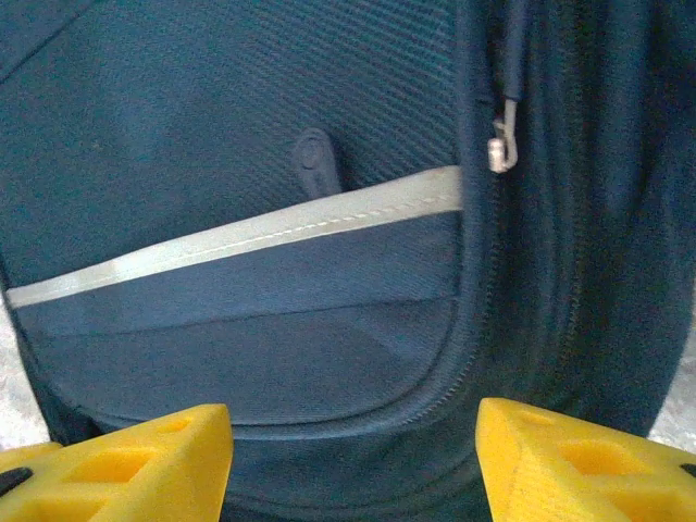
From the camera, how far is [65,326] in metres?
0.19

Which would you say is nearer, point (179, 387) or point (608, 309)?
point (608, 309)

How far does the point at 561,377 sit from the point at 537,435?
0.04m

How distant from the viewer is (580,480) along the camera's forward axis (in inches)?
2.35

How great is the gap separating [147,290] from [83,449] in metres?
0.10

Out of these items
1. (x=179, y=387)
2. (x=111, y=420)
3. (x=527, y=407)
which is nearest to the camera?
(x=527, y=407)

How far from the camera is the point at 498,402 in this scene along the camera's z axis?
0.09 meters

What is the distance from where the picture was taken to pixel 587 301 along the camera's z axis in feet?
0.34

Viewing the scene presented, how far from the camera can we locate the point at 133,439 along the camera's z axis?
2.89 inches

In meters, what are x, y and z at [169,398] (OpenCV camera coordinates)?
(-0.070, 0.053, 0.165)

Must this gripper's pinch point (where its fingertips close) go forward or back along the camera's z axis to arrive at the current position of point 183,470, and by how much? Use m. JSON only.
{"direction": "back", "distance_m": 0.024}

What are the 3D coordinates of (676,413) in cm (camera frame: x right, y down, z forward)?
(9.2, 4.3, 11.8)

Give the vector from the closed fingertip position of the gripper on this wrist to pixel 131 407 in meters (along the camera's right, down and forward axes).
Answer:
(-0.093, 0.026, 0.084)

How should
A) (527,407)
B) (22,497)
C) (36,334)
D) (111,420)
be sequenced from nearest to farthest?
1. (22,497)
2. (527,407)
3. (111,420)
4. (36,334)

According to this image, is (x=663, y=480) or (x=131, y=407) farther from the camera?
(x=131, y=407)

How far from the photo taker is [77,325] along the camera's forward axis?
0.620ft

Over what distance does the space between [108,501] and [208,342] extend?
0.10 meters

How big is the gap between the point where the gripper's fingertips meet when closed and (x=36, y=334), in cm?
19.4

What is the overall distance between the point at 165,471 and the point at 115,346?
5.26 inches

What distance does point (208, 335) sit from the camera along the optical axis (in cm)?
15.0

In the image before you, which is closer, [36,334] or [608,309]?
[608,309]

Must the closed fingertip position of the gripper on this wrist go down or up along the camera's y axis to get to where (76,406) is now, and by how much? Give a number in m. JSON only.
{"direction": "down", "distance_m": 0.033}

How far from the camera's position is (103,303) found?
175mm

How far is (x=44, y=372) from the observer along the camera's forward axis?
210 millimetres

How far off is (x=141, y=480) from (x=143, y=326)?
0.380 feet

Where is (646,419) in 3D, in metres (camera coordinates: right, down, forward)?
(0.072, 0.038, 0.102)

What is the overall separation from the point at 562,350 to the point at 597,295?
1.6 cm
